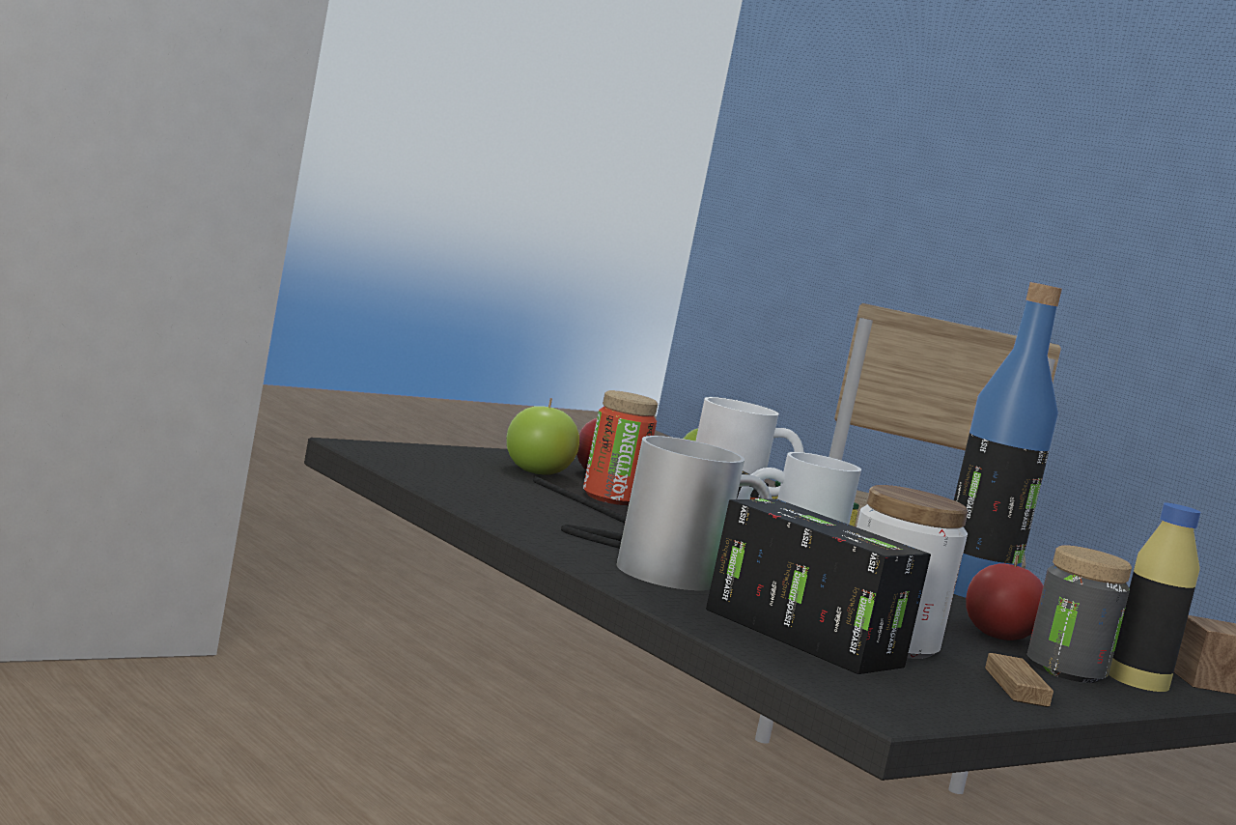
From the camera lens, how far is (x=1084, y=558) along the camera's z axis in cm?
140.9

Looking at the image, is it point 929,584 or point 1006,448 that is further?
point 1006,448

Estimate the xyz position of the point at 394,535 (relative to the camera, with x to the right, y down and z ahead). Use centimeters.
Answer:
(-56.8, 31.3, 444.4)

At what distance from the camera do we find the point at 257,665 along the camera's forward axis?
325.1cm

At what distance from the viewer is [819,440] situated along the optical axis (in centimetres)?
622.2

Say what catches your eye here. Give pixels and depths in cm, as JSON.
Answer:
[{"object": "bottle", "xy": [1159, 603], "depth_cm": 142.9}, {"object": "box", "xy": [818, 584], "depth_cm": 133.3}]

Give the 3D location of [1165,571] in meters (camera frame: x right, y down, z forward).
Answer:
(0.446, 0.130, 1.426)

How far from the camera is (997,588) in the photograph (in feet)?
4.876

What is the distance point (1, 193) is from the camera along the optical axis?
280.5 cm

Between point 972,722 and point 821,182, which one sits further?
point 821,182

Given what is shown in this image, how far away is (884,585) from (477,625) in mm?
2567

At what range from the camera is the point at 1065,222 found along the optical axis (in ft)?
17.596

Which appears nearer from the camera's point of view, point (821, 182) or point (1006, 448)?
point (1006, 448)

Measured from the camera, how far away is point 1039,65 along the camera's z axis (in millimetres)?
5505

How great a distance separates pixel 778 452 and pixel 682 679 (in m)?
2.767

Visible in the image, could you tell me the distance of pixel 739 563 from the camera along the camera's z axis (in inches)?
54.56

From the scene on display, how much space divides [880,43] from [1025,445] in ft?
15.498

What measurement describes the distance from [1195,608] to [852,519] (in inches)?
130.60
